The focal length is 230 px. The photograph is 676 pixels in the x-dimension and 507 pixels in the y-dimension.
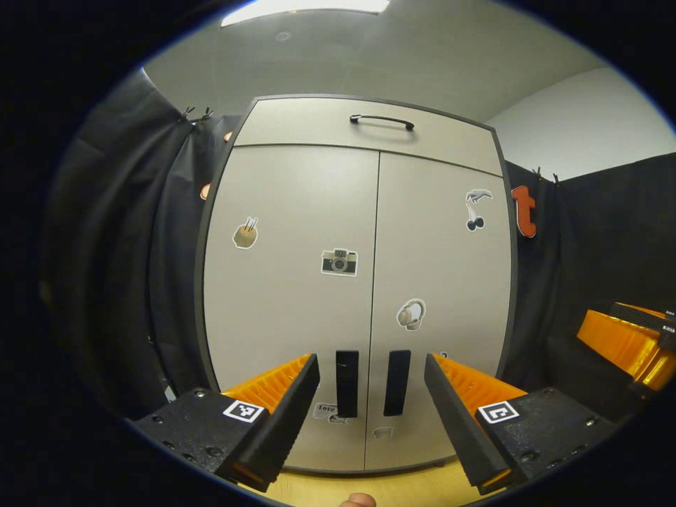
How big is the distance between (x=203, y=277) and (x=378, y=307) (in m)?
0.256

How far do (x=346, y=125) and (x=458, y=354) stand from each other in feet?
1.486

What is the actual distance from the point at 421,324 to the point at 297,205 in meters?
0.251

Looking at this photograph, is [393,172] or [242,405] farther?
[393,172]

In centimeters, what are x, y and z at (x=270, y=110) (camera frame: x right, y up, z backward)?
(-14.1, 30.0, -32.8)

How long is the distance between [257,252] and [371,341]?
203 mm

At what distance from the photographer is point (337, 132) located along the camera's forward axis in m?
0.319

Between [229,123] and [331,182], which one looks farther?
[229,123]

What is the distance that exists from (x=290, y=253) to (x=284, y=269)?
0.96 inches

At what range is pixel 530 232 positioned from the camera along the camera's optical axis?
73.2cm

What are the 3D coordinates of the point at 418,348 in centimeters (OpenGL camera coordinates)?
(10.8, -15.3, -27.4)

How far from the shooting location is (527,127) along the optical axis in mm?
1094

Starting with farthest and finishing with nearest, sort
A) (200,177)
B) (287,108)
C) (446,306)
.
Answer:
1. (200,177)
2. (287,108)
3. (446,306)

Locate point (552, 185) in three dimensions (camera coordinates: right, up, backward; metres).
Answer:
(1.147, 0.448, -0.754)

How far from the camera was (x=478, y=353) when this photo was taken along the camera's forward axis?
0.271 meters

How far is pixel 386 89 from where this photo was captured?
1.351 m

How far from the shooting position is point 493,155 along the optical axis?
1.039ft

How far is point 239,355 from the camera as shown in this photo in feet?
0.909

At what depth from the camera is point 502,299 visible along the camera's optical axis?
280 mm

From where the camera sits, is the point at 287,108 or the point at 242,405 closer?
the point at 242,405

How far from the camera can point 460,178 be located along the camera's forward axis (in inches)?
12.02

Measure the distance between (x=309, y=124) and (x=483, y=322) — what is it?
0.461 m

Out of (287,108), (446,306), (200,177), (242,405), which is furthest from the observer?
(200,177)
